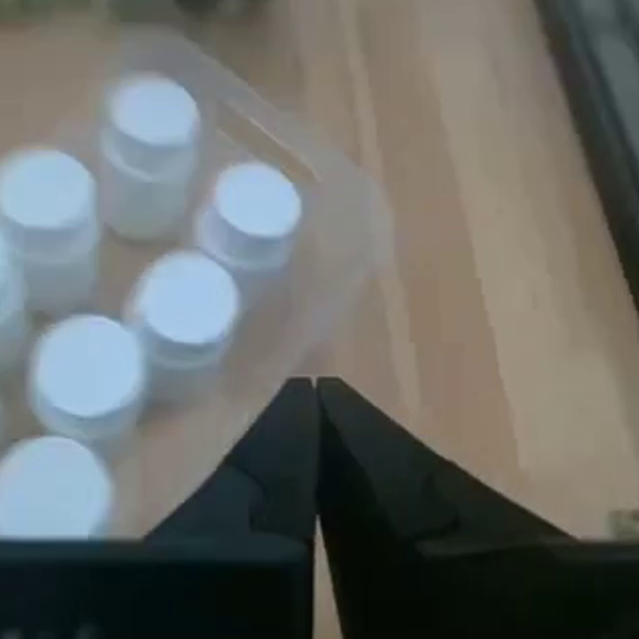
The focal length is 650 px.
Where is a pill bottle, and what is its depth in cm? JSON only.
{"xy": [183, 301], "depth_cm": 23.3}
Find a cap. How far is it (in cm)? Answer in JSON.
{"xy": [51, 489], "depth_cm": 19.4}
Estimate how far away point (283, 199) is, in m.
0.258
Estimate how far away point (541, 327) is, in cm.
35.4
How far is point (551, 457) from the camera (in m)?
0.323
